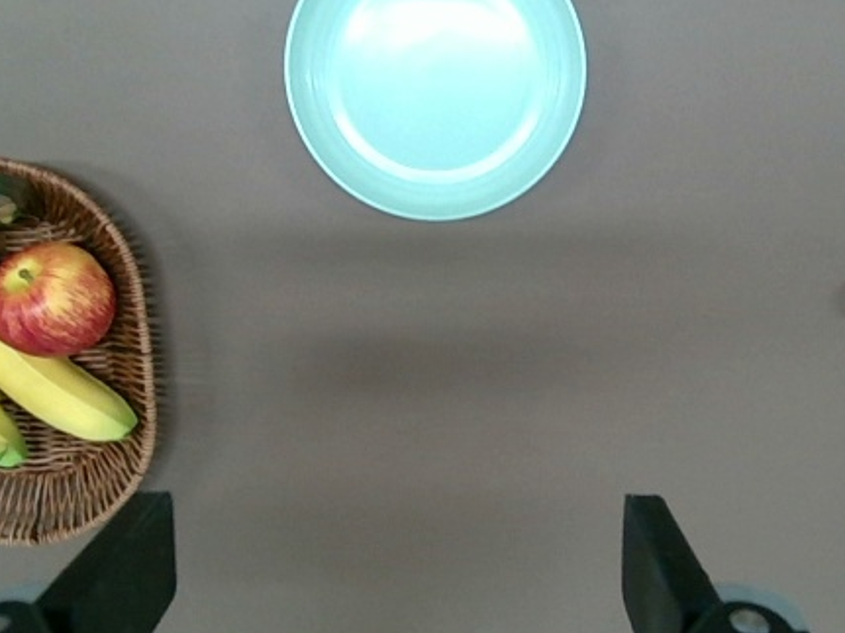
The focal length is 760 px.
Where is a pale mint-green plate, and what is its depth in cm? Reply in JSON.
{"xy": [436, 53], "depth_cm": 51.6}
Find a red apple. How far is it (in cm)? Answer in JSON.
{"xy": [48, 302], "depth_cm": 47.5}
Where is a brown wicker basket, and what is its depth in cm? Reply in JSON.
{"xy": [65, 490], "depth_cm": 55.8}
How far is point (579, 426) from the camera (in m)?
0.568
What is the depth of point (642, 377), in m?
0.562
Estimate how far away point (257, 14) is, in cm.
51.7
